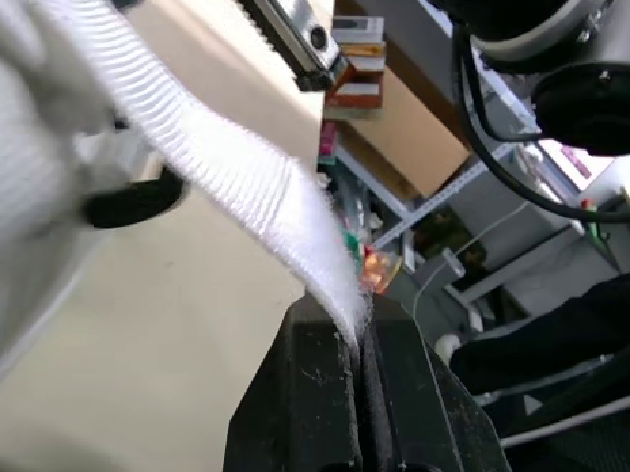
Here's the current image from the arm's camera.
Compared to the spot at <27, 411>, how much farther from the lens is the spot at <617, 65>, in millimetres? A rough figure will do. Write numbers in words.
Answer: Eighty-seven millimetres
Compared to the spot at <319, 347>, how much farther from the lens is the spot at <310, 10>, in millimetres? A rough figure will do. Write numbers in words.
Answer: Eighty-seven millimetres
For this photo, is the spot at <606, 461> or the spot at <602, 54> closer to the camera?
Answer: The spot at <602, 54>
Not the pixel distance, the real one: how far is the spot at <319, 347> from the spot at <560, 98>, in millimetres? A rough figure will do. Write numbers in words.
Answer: Two hundred three millimetres
